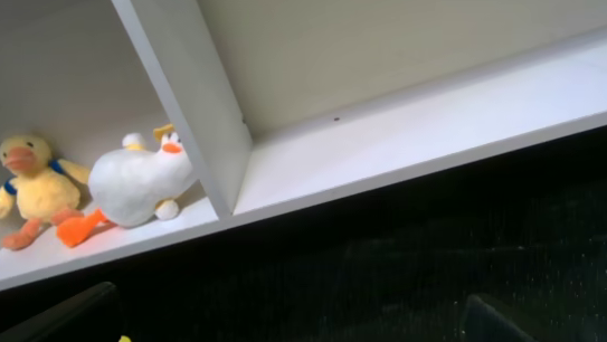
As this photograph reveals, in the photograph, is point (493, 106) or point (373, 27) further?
point (373, 27)

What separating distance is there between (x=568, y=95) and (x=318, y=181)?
0.715ft

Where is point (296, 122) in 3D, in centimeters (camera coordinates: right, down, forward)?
(-0.8, -6.0, 45.3)

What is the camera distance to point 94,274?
1.454 ft

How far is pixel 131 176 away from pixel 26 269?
0.143 m

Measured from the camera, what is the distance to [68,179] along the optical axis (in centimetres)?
43.3

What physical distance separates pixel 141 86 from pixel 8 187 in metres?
0.191

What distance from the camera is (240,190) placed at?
1.130 feet

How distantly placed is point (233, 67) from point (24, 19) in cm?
22.0

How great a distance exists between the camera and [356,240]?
0.347 m

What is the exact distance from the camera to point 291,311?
30.0 cm

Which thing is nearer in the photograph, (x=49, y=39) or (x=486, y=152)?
(x=486, y=152)

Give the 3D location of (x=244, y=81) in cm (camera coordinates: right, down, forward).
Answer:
(-6.8, -10.4, 42.3)

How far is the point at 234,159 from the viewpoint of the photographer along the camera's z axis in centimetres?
35.2

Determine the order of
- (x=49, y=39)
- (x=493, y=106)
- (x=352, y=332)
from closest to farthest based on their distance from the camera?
(x=352, y=332), (x=493, y=106), (x=49, y=39)

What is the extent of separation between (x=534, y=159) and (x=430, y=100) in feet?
0.381

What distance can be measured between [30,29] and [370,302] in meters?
0.437

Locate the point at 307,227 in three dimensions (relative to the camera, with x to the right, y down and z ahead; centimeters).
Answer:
(0.5, 6.0, 38.7)

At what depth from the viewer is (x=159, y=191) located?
324 millimetres

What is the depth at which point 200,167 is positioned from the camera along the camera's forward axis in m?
0.286

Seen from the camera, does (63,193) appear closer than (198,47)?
No

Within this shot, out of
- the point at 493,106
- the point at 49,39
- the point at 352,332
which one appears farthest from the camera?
the point at 49,39

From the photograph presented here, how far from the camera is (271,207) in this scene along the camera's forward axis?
0.305 meters
